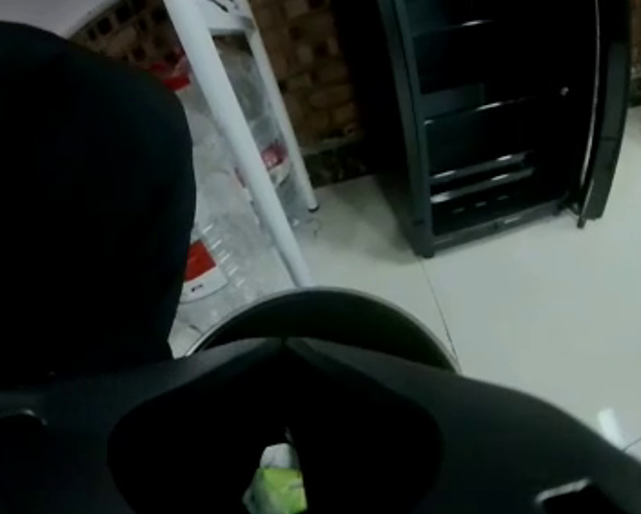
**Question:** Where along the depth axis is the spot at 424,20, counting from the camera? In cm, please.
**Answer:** approx. 45.9 cm

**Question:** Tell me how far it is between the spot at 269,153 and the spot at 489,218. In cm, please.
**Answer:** approx. 46.8 cm

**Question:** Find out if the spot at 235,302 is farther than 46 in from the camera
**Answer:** no

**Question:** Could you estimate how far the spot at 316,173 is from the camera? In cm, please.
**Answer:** approx. 80.6 cm

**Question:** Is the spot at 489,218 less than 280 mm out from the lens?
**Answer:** no

